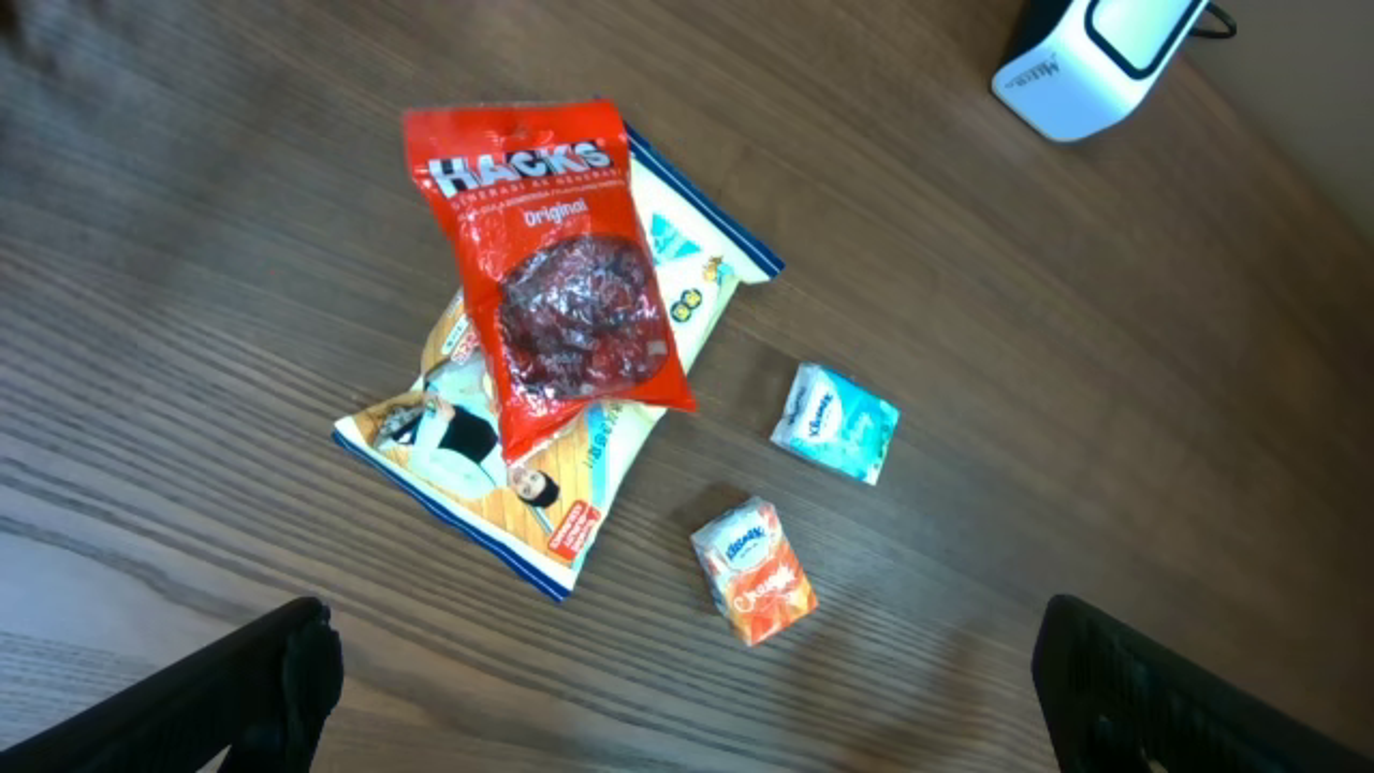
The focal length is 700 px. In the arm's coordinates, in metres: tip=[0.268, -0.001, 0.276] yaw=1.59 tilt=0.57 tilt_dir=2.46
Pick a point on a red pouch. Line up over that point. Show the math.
Red pouch: pixel (518, 168)
Going straight down, the gripper lands at: (482, 444)
Error right in the picture ≈ 0.014 m
Error up in the picture ≈ 0.127 m
Picture right, in the arm's axes = (cos(yaw), sin(yaw)) = (cos(1.59), sin(1.59)) = (-0.019, 1.000)
Picture up, in the arm's axes = (-sin(yaw), cos(yaw)) = (-1.000, -0.019)
Move = error right * picture right + error up * picture up = 0.014 * (-0.019, 1.000) + 0.127 * (-1.000, -0.019) = (-0.127, 0.012) m
Goal = tip + move = (0.268, -0.001) + (-0.127, 0.012) = (0.141, 0.011) m
Length of the move = sqrt((-0.127)^2 + 0.012^2) = 0.128 m
Lined up before the move (within 0.02 m)? 0.128 >= 0.02, so no
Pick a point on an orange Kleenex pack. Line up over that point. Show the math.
Orange Kleenex pack: pixel (761, 587)
Going straight down, the gripper lands at: (482, 444)
Error right in the picture ≈ 0.155 m
Error up in the picture ≈ -0.090 m
Picture right, in the arm's axes = (cos(yaw), sin(yaw)) = (cos(1.59), sin(1.59)) = (-0.019, 1.000)
Picture up, in the arm's axes = (-sin(yaw), cos(yaw)) = (-1.000, -0.019)
Move = error right * picture right + error up * picture up = 0.155 * (-0.019, 1.000) + (-0.090) * (-1.000, -0.019) = (0.087, 0.157) m
Goal = tip + move = (0.268, -0.001) + (0.087, 0.157) = (0.355, 0.156) m
Length of the move = sqrt(0.087^2 + 0.157^2) = 0.179 m
Lined up before the move (within 0.02 m)? 0.179 >= 0.02, so no
